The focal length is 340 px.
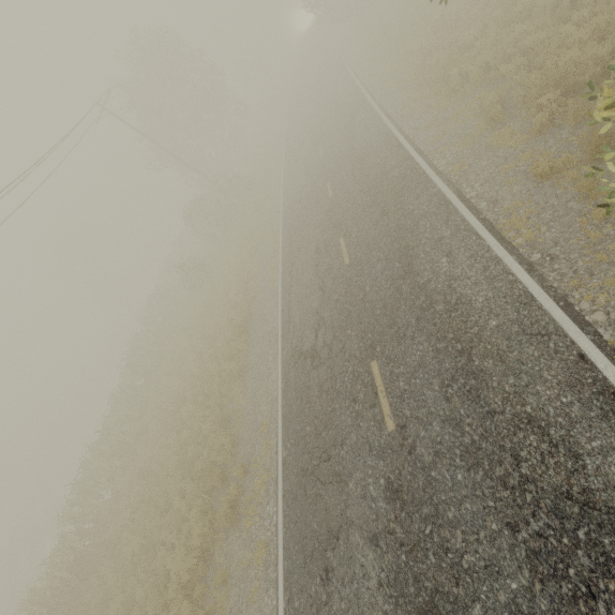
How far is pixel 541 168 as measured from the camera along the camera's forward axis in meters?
7.29

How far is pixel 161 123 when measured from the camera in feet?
109

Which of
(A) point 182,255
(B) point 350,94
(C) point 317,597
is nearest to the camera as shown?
(C) point 317,597

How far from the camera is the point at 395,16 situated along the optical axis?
69.9 ft

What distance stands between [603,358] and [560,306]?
1.10 m

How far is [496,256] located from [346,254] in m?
5.22

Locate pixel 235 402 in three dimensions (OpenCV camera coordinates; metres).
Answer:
(-2.65, 3.43, 12.70)

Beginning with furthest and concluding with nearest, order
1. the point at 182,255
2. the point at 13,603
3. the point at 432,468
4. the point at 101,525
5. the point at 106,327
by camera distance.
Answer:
the point at 106,327 > the point at 182,255 > the point at 13,603 > the point at 101,525 > the point at 432,468

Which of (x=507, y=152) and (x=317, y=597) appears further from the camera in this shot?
(x=507, y=152)

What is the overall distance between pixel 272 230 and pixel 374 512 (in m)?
15.8

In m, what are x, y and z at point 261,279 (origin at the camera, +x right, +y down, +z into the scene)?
(-2.30, -1.47, 17.21)

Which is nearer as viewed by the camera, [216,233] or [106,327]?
[216,233]

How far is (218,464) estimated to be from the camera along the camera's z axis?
444 inches

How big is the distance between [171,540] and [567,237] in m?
13.6

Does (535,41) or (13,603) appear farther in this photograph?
(13,603)

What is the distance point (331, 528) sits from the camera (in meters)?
7.02

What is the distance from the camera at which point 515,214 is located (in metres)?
7.52

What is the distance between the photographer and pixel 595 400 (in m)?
4.85

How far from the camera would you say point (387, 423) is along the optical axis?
7.15 m

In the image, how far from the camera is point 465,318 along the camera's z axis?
276 inches

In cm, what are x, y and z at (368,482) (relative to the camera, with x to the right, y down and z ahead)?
(118, 341, 685)
